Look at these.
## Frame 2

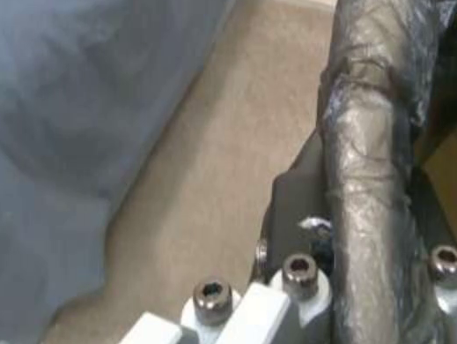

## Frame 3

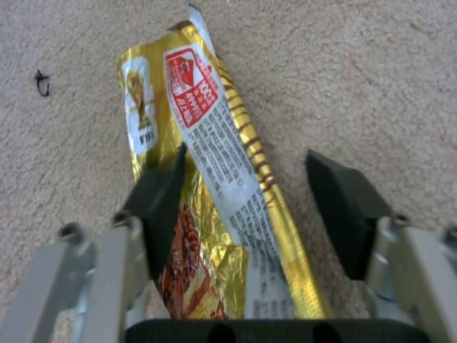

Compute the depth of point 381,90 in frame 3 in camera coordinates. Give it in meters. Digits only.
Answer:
0.121
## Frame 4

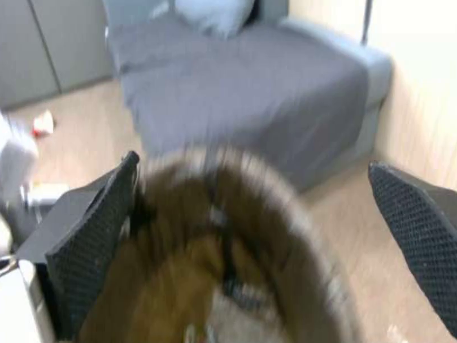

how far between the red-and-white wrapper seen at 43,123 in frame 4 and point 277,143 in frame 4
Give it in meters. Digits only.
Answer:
1.380
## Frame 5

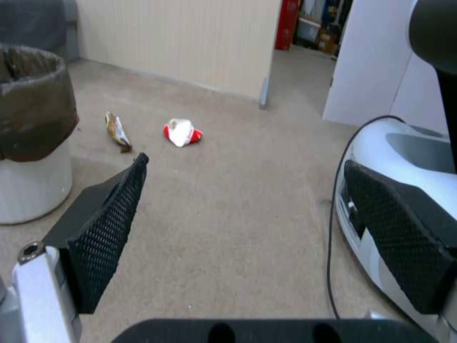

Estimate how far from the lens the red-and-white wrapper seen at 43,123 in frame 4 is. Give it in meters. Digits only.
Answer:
1.512
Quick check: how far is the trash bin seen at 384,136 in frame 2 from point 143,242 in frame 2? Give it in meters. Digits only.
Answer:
0.590
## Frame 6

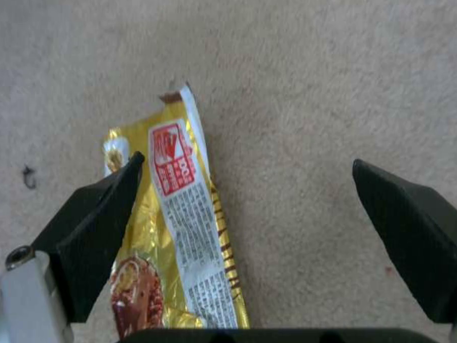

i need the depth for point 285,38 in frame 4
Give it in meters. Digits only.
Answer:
1.049
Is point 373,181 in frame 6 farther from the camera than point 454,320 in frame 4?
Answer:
Yep.
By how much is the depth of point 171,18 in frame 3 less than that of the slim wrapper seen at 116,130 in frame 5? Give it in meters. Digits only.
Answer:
0.754
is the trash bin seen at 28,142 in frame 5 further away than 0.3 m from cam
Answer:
Yep.
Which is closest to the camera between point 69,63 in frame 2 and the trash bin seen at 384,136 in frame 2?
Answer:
trash bin seen at 384,136 in frame 2
